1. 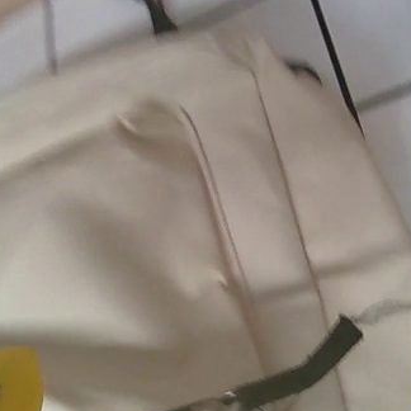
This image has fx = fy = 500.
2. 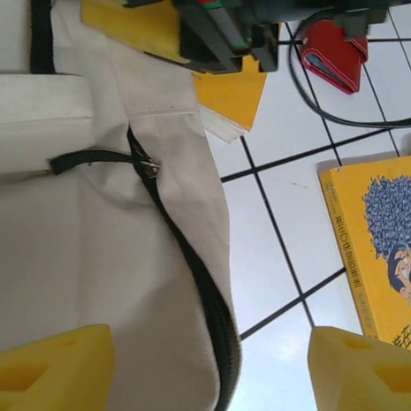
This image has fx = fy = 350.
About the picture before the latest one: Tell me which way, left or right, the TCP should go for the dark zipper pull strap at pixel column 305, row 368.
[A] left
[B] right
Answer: B
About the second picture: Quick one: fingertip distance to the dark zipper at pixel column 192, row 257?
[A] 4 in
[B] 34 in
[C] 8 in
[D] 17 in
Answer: A
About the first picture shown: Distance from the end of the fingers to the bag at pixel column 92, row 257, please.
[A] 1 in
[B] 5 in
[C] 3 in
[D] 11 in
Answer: B
